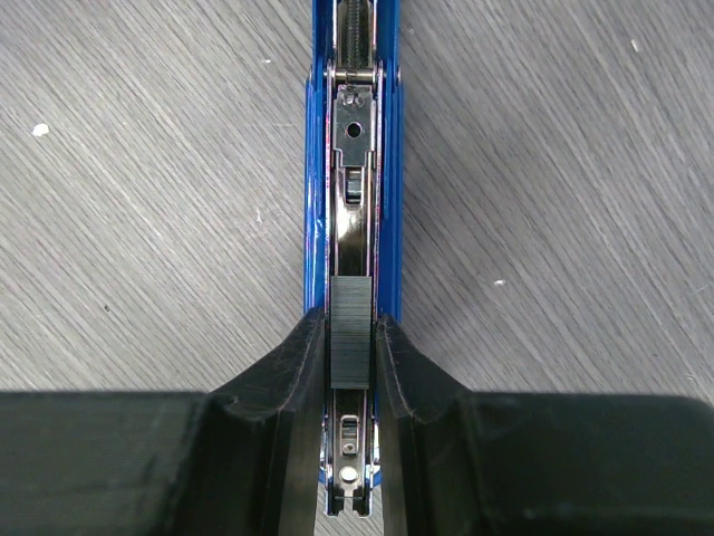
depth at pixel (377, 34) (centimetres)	12.5
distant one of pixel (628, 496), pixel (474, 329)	pixel (474, 329)
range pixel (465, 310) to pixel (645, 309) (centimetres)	6.9
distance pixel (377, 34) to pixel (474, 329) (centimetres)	10.8
